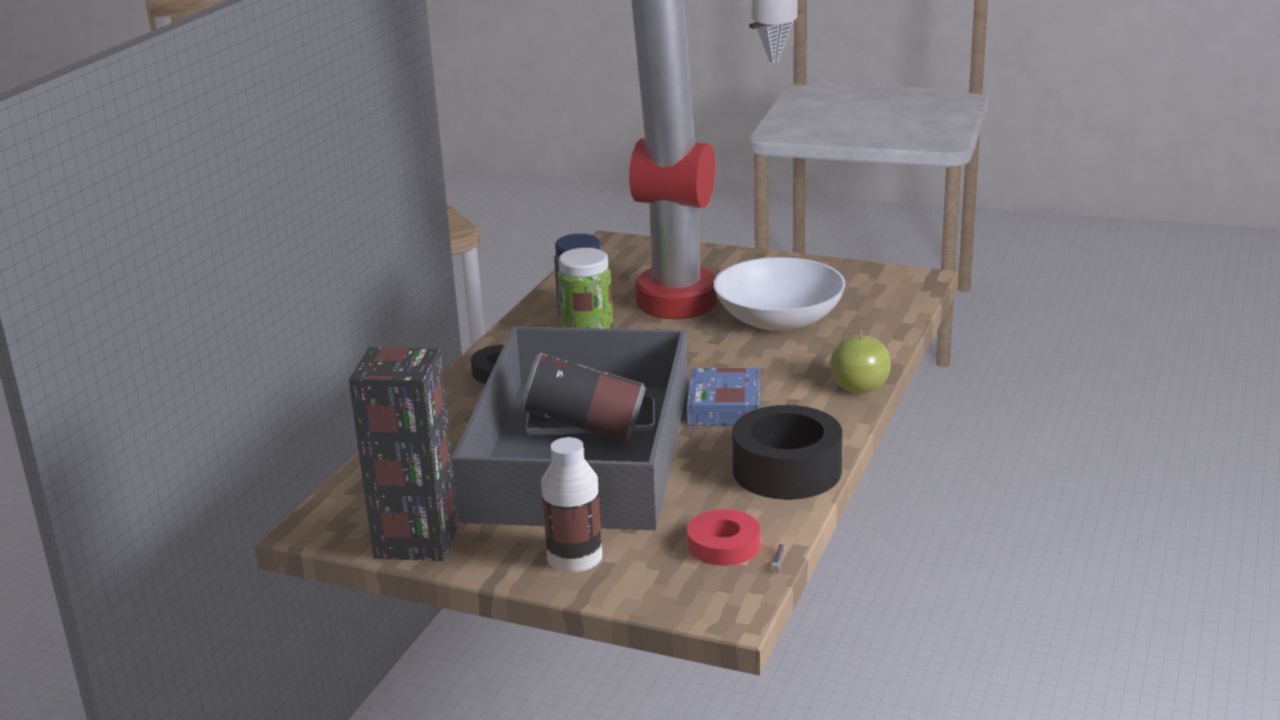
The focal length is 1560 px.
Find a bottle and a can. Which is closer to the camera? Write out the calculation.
Bottle: pixel (571, 509), depth ~ 145.2 cm
Can: pixel (582, 397), depth ~ 164.8 cm
Depths: 145.2 < 164.8
Closer to the camera: bottle
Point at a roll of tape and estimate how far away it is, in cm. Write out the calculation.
Position in the image: (787, 465)
Endpoints: (732, 452), (841, 452)
Span in the image = 841 - 732 = 109 px
True span ~ 11.0 cm
Depth = focal length * true span / span in the image = 1560 * 11.0 / 109 = 157.4 cm
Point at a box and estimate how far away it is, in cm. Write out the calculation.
Position in the image: (405, 452)
Endpoints: (392, 348), (415, 559)
Span in the image = sqrt((415 - 392)**2 + (559 - 348)**2) = 212 px
True span ~ 20.7 cm
Depth = focal length * true span / span in the image = 1560 * 20.7 / 212 = 152.3 cm
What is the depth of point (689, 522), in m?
1.52
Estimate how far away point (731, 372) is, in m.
1.78
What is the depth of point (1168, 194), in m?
3.81
